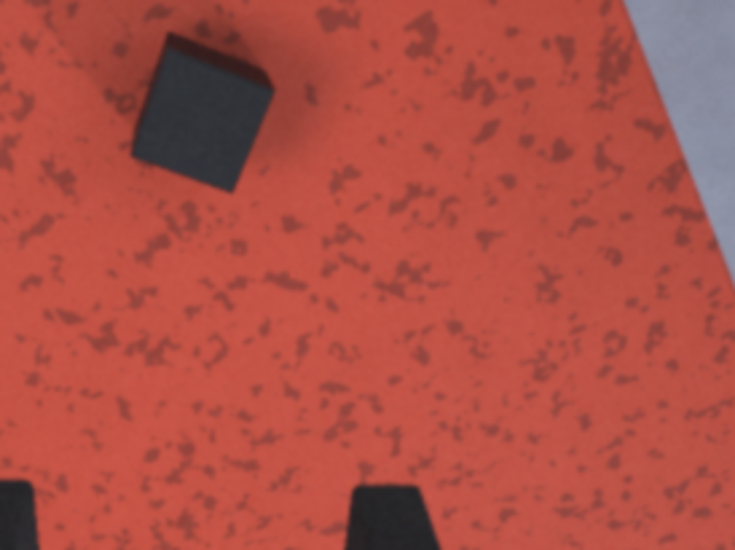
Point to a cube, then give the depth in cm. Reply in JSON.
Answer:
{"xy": [202, 114], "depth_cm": 20.9}

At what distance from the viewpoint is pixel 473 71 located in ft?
0.81

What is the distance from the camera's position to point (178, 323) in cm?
25.9

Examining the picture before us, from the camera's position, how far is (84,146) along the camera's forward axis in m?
0.23

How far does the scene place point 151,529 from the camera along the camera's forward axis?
0.29 m
